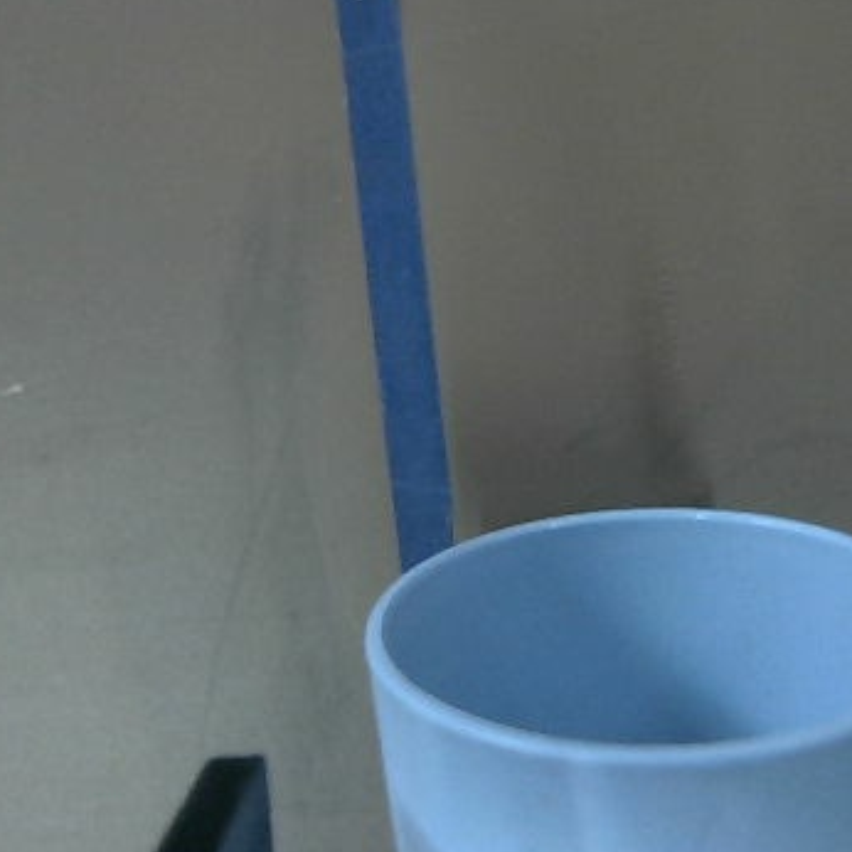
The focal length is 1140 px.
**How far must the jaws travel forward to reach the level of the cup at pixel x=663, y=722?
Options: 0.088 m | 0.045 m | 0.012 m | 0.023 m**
0.023 m

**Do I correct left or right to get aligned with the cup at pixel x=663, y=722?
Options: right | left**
right

